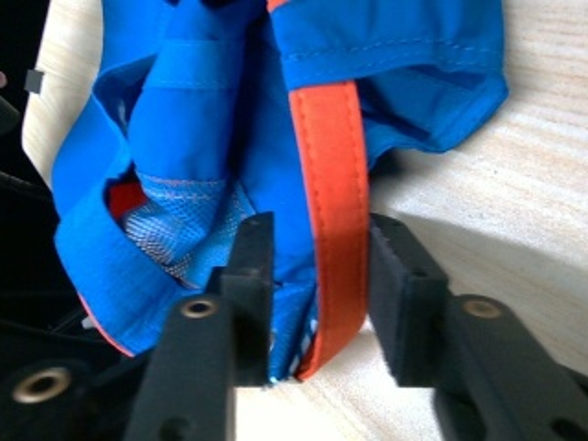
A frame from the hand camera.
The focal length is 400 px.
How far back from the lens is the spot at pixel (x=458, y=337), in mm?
roughly 61 mm

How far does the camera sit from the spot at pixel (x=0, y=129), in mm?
roughly 257 mm

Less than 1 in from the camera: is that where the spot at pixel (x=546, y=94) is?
no

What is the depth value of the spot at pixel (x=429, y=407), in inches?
roughly 3.8 in

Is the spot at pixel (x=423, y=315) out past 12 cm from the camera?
no

